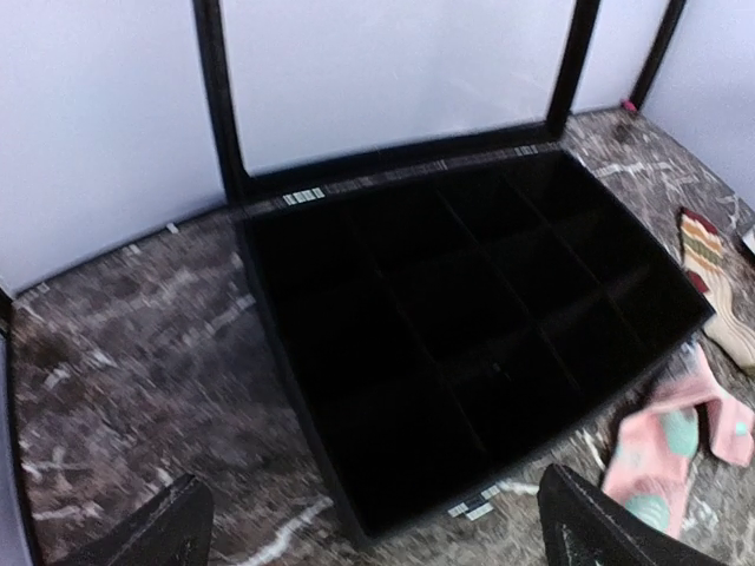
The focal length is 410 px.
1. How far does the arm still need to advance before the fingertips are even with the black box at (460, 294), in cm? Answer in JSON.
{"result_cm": 20.7}
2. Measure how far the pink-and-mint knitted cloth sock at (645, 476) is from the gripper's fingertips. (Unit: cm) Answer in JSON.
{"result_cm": 28.9}
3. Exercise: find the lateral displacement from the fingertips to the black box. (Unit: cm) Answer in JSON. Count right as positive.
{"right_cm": 6.6}
